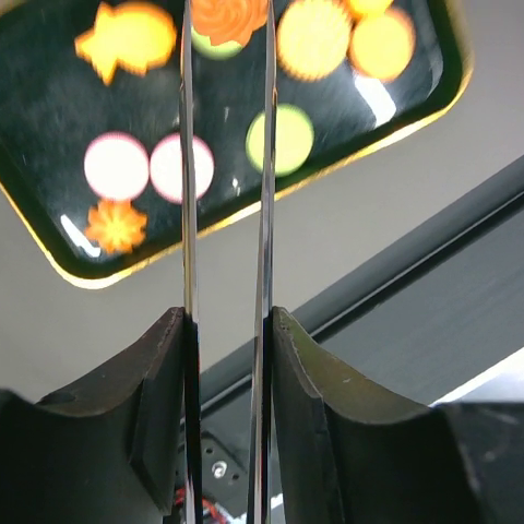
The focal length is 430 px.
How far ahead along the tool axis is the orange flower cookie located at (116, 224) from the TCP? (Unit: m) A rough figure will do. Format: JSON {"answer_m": 0.14}
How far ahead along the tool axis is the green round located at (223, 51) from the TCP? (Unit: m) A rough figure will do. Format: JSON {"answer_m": 0.20}
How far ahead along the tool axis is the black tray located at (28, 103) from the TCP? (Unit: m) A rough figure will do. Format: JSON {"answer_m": 0.19}
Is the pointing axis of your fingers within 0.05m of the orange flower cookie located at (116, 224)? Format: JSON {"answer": false}
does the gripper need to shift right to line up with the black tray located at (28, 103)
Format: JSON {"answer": false}
